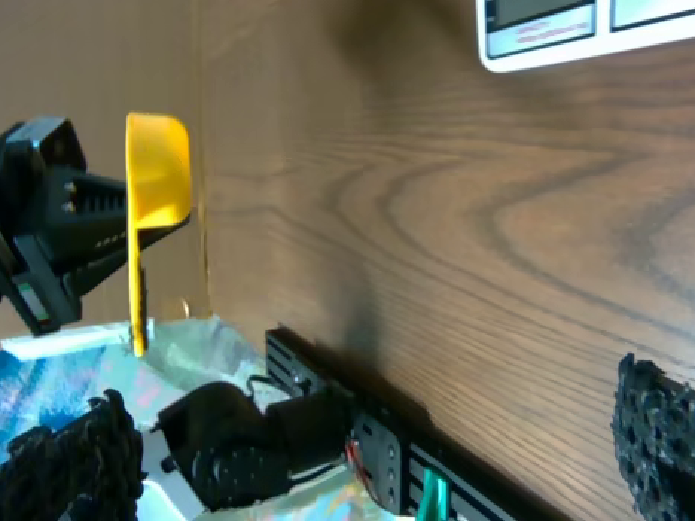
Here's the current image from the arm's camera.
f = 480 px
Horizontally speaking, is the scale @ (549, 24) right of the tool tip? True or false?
True
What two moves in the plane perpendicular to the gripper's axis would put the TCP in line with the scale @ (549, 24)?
Right: 9.2 cm, up: 7.4 cm
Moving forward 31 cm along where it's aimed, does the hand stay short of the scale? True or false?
False
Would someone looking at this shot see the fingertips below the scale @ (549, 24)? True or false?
True
